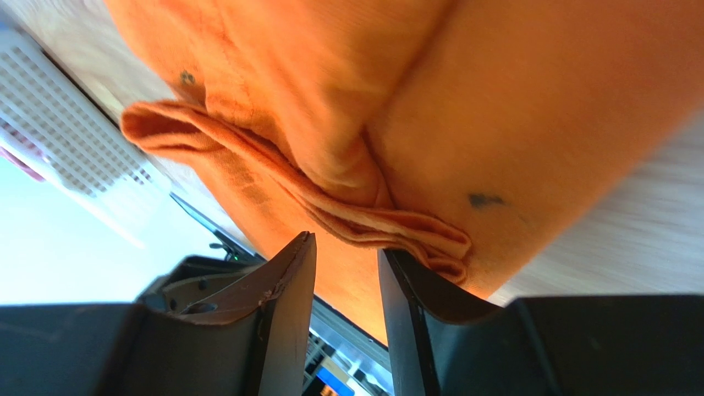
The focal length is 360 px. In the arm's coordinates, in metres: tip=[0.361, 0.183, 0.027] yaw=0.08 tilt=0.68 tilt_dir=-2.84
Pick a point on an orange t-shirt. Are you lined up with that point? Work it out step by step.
Orange t-shirt: at (537, 107)
Where the gripper would land if lowered vertically: (366, 214)
Error right in the image ≈ 0.038 m
Error up in the image ≈ 0.086 m
Image right, in the arm's axes = (cos(yaw), sin(yaw)) = (cos(0.08), sin(0.08)) = (0.997, 0.080)
Image up, in the arm's axes = (-sin(yaw), cos(yaw)) = (-0.080, 0.997)
Move = error right × image right + error up × image up = 0.038 × (0.997, 0.080) + 0.086 × (-0.080, 0.997) = (0.031, 0.089) m
Target = tip + move = (0.361, 0.183) + (0.031, 0.089) = (0.392, 0.272) m
Distance to move = √(0.031² + 0.089²) = 0.094 m
Lined up (within 0.02 m)? 0.094 ≥ 0.02, so no
